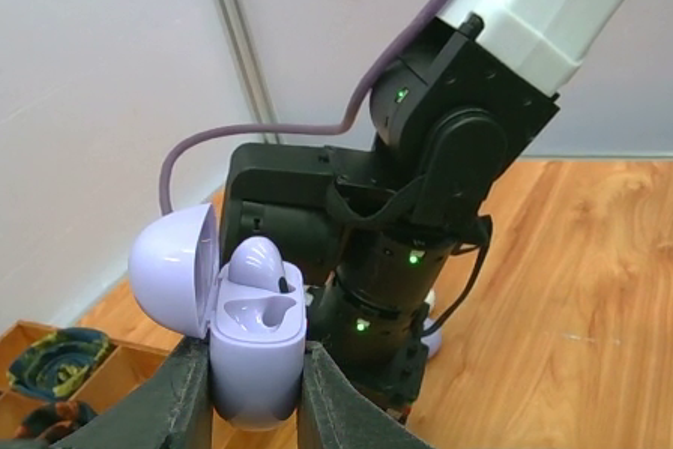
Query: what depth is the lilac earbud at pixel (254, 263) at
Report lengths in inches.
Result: 5.4 in
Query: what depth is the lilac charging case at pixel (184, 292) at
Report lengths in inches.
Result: 4.6 in
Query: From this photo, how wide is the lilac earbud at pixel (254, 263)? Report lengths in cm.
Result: 1.3 cm
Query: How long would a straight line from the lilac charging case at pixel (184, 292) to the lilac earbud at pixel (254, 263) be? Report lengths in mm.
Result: 26 mm
